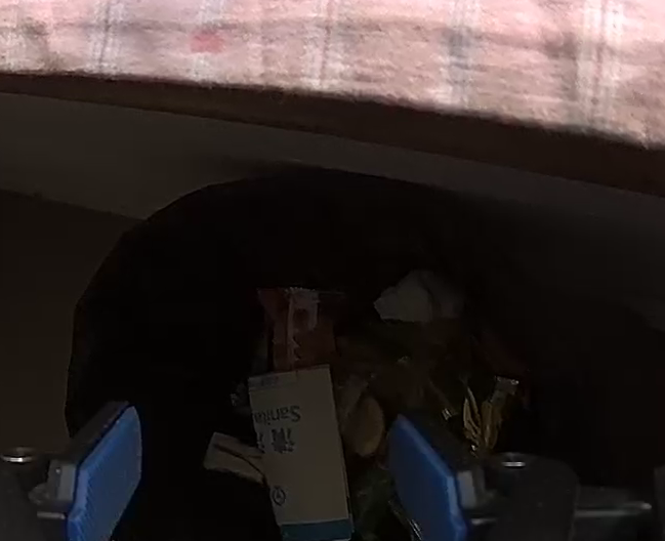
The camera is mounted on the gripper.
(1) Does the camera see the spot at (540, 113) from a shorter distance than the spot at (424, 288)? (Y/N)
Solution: Y.
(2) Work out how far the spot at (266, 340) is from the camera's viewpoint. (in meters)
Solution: 0.529 m.
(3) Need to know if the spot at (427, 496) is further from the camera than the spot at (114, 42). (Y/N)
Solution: N.
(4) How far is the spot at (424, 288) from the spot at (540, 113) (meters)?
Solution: 0.383 m.
